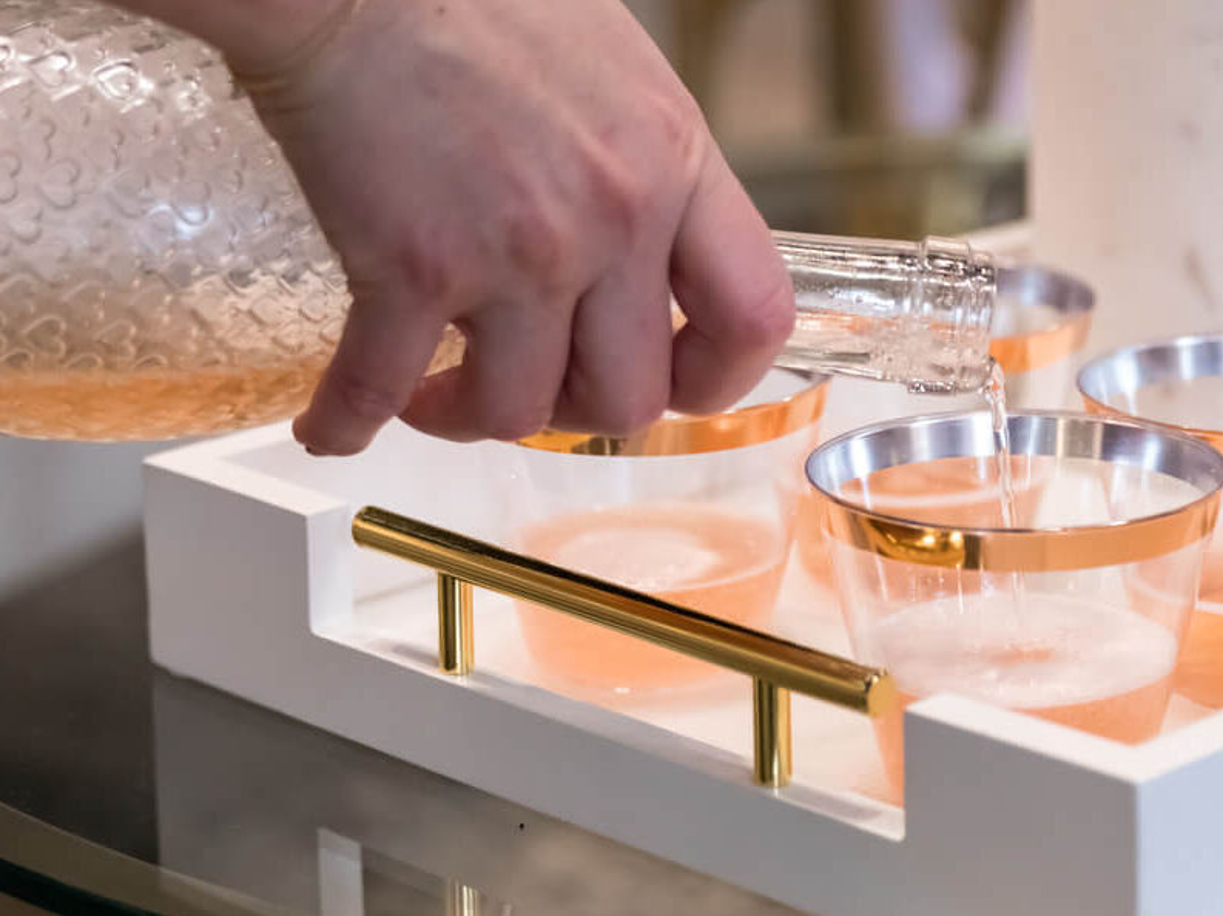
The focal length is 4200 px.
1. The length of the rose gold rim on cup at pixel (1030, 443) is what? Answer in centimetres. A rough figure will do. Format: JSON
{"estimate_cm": 9}
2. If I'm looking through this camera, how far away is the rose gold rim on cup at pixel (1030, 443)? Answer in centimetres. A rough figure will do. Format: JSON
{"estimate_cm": 99}
